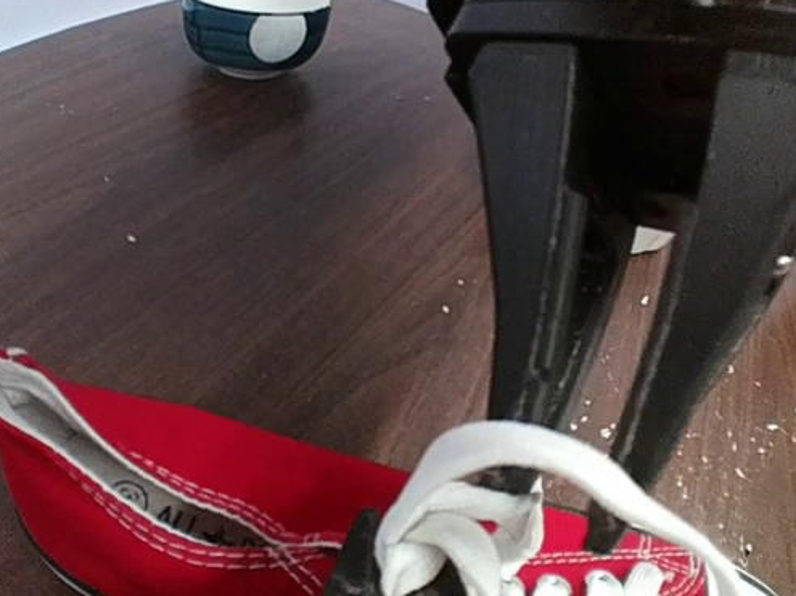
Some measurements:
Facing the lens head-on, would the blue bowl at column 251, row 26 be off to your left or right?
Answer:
right
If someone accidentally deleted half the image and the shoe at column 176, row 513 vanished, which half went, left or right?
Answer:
left
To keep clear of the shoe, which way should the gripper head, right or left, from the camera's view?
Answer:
right
